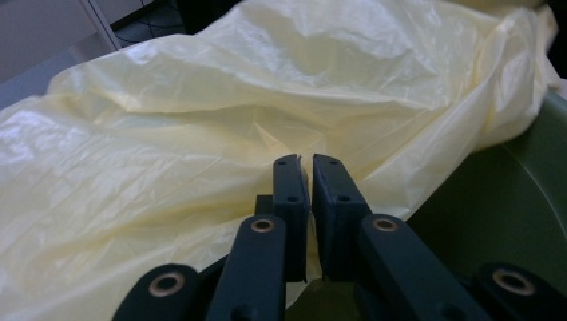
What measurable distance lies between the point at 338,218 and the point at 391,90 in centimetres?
11.1

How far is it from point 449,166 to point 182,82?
0.504 feet

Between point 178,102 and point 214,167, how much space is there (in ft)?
0.19

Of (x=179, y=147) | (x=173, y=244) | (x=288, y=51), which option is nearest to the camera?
(x=173, y=244)

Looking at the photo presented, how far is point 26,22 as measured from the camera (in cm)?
113.8

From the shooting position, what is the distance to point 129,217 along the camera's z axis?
123 millimetres

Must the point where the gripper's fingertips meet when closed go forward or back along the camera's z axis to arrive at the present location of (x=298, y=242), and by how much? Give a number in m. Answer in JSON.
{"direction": "back", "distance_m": 0.032}

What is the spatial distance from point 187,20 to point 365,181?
5.397ft

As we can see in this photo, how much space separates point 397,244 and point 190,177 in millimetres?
101

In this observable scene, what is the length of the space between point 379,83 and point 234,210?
0.11m

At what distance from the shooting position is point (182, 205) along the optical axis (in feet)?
0.42

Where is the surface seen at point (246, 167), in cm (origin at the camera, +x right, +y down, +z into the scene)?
(-1.7, 0.4, 13.7)

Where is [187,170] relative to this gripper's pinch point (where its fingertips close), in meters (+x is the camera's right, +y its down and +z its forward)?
(-0.056, -0.002, 0.027)

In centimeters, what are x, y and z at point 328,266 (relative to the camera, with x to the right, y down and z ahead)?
(1.3, 3.0, 8.2)

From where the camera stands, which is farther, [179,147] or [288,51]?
[288,51]

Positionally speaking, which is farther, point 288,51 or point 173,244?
point 288,51

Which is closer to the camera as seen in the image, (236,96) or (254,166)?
(254,166)

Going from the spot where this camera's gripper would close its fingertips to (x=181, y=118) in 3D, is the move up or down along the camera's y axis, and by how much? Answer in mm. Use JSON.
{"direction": "up", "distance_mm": 31}

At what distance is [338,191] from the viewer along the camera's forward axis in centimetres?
8.3

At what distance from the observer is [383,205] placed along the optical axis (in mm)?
128

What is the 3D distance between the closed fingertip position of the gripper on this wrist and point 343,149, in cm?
4.8

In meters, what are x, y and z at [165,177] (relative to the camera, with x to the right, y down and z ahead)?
(-0.056, 0.008, 0.138)

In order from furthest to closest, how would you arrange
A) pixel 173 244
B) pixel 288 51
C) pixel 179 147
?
pixel 288 51, pixel 179 147, pixel 173 244

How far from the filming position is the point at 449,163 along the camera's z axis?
13.7cm

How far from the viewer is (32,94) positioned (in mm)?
1630

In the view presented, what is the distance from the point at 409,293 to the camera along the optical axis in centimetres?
5.0

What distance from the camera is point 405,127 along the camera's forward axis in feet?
0.49
